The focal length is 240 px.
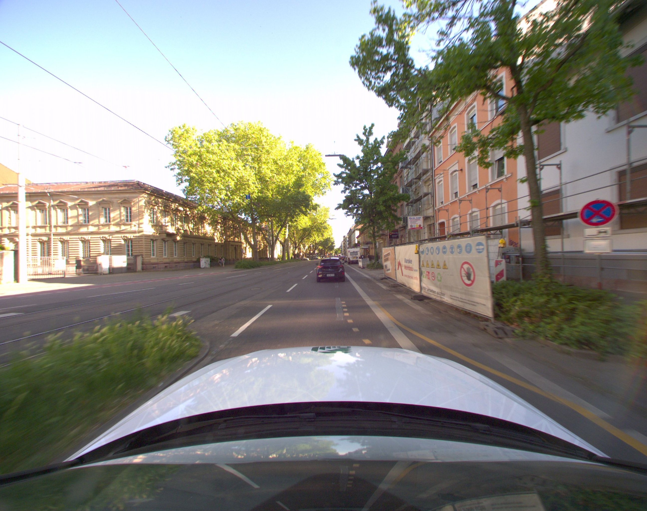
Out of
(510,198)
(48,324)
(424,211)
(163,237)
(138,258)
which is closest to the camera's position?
(48,324)

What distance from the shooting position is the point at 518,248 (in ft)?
36.2

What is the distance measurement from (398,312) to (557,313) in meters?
3.15

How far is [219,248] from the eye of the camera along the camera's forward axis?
50035 mm

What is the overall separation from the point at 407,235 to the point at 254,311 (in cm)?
2536

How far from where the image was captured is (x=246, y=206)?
34620mm

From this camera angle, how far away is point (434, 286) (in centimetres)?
761

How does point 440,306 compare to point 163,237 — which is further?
point 163,237

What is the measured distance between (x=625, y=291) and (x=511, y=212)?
5650 mm

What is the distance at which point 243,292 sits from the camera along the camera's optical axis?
10.8 m

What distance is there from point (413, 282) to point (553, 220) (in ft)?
17.9

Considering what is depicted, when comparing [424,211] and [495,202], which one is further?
[424,211]

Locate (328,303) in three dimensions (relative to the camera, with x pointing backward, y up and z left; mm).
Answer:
(-7913, -1590, -13)

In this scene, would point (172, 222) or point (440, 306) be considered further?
point (172, 222)

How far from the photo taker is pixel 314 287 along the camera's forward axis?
11834mm

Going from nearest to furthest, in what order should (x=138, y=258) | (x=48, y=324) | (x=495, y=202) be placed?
(x=48, y=324), (x=495, y=202), (x=138, y=258)

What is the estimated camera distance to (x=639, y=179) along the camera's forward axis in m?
6.86

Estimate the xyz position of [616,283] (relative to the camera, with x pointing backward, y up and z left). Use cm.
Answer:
(-744, -89, -887)

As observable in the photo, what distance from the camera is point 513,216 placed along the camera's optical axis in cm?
1172

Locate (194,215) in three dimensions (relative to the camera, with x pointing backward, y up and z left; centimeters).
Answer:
(-4146, 651, 2294)

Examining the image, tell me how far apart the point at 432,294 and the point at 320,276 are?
713 cm

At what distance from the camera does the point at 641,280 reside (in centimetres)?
689

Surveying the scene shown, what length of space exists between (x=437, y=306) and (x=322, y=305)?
353 cm
